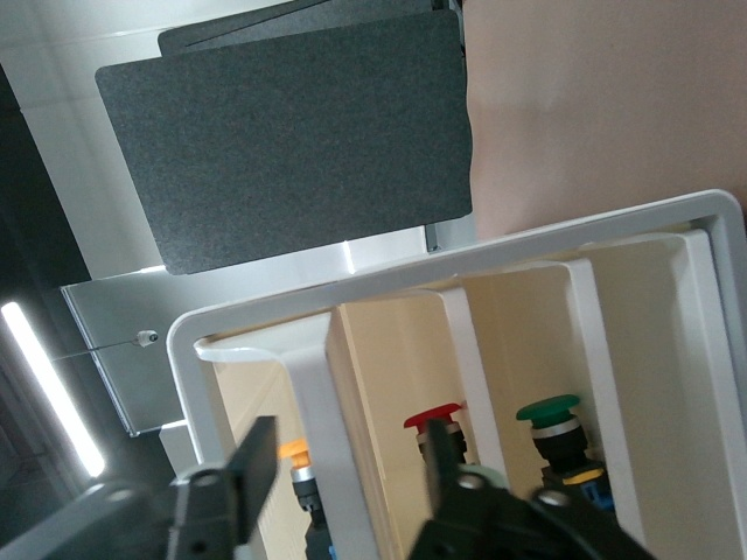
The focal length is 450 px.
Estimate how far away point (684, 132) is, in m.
0.257
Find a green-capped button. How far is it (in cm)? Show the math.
Location: (545, 413)
Opposite edges: (524, 419), (576, 404)
Size in pixels = √((576 - 524)² + (419 - 404)²) = 54 px
True size ≈ 3.1 cm
Depth = focal length × true size / size in pixels = 450 × 3.1 / 54 = 25.8 cm
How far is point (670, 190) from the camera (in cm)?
27.6
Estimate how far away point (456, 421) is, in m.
0.281
